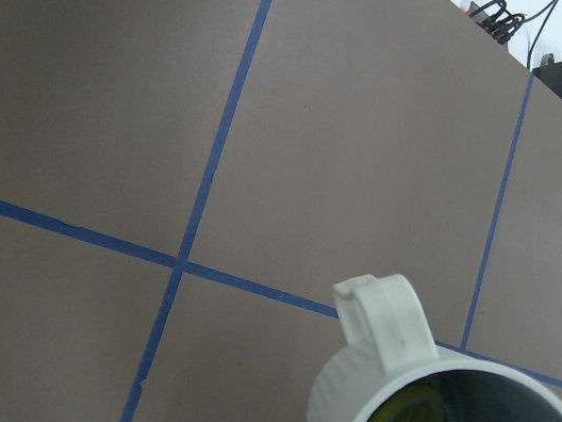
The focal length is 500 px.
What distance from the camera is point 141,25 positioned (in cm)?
41.3

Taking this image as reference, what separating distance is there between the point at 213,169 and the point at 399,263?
249 mm

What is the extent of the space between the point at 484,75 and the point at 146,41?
43.7cm

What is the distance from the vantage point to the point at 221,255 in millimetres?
451

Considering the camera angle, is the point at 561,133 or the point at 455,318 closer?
the point at 455,318

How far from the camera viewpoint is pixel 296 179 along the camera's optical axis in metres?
0.49

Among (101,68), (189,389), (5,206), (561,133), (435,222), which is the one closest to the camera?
(5,206)

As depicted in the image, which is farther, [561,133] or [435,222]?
[561,133]

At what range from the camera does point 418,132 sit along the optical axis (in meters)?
0.58

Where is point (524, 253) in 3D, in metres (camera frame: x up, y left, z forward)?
(-0.059, -0.343, 0.687)

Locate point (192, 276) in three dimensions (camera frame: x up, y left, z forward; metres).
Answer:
(-0.058, 0.078, 0.437)

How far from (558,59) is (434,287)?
0.58m

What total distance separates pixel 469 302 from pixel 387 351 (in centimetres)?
48.3

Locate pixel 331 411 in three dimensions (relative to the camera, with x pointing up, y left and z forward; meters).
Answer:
(-0.083, -0.021, 0.201)

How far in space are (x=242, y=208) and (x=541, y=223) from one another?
481mm

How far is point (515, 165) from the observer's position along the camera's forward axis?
674 millimetres

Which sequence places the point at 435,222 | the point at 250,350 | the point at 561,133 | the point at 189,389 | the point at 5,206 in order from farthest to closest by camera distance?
the point at 561,133
the point at 435,222
the point at 250,350
the point at 189,389
the point at 5,206

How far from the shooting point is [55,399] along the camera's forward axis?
38.0cm

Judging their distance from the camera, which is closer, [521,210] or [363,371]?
[363,371]

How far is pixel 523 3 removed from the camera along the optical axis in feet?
2.77

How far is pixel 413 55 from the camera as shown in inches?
22.52

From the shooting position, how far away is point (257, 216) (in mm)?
470

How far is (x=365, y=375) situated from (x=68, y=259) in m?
0.27
